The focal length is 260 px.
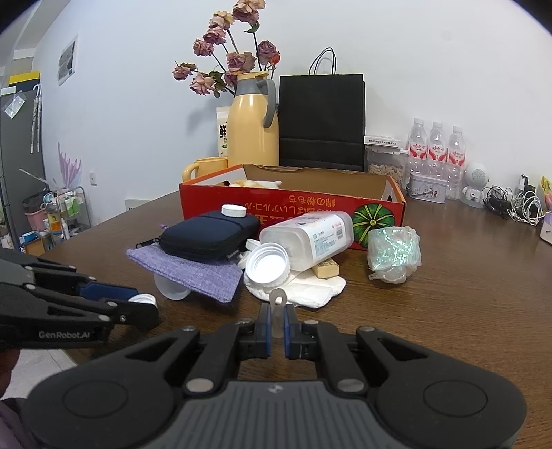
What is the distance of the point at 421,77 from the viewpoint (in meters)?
0.554

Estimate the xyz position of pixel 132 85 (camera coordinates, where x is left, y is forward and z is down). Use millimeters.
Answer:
(729, 948, -831)

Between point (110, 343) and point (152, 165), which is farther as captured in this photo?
point (152, 165)

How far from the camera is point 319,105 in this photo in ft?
2.074

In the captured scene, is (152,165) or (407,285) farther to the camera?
(152,165)

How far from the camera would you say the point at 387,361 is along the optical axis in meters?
0.064

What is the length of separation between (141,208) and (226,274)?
415mm

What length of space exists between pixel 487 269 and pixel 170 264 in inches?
15.55

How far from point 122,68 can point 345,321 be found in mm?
1530

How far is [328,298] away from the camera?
223 millimetres

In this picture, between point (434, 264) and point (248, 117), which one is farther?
point (248, 117)

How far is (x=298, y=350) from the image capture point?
0.091 meters

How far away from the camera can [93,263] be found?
0.298 m

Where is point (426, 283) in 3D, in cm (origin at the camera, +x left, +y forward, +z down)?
(-16.9, 25.3, 3.8)

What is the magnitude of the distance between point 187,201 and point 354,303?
0.288 metres

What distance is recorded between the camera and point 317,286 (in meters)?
0.234

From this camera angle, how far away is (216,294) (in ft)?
0.626

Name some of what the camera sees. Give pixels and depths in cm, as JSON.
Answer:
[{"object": "bottle", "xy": [310, 238], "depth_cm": 22.8}, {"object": "red cardboard box", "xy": [293, 204], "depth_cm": 32.5}]
